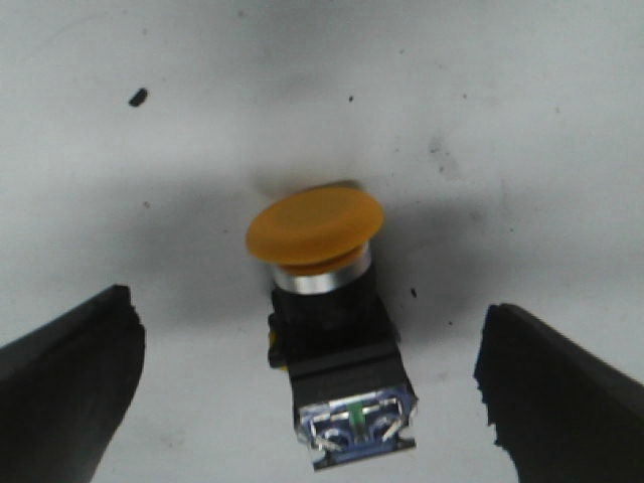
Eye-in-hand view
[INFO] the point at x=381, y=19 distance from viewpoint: 138mm
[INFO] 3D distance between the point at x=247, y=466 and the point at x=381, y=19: 156mm
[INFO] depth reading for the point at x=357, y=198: 136mm
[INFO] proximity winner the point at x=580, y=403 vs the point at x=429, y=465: the point at x=580, y=403
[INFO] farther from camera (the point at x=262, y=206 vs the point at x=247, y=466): the point at x=247, y=466
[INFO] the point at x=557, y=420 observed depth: 82mm
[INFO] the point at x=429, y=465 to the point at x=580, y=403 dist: 125mm
